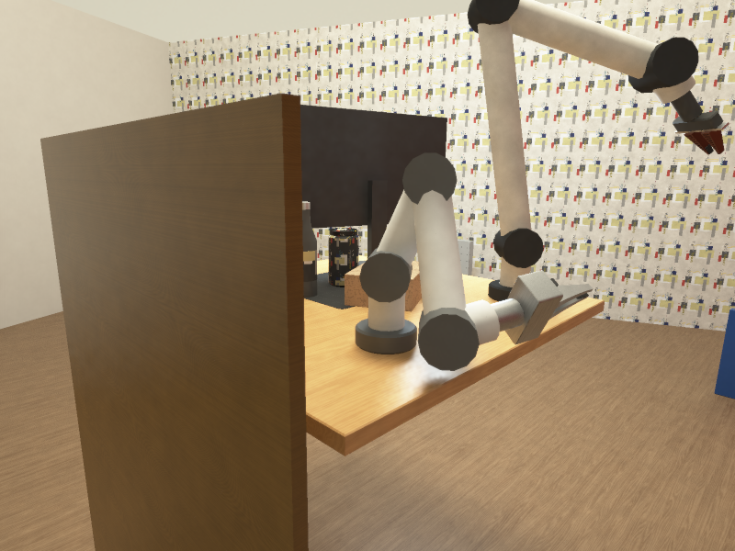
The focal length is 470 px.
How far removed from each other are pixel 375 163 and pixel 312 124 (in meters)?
0.232

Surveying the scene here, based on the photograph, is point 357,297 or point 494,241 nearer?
point 357,297

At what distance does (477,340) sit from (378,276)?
0.203 metres

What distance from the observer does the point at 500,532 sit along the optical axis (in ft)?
5.184

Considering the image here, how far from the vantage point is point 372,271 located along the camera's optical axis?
770 millimetres

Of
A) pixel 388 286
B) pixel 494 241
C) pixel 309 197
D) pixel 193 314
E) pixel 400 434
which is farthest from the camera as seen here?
pixel 400 434

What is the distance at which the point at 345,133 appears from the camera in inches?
53.95

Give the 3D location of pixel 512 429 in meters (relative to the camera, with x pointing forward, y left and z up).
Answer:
(2.222, -0.691, -0.735)

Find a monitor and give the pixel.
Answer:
(361, 163)

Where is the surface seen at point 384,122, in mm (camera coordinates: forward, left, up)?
(1429, -52, 470)

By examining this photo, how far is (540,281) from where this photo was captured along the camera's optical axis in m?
0.702

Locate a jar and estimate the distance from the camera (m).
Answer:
[342, 253], 1.228 m

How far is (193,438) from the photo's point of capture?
2.145ft

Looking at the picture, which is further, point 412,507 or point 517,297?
point 412,507

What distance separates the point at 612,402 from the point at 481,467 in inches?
40.18

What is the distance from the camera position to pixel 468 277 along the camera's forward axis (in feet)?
4.563

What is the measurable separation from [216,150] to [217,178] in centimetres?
3.0

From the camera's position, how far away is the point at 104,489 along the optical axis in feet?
3.529

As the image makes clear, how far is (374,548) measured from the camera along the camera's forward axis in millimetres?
1504
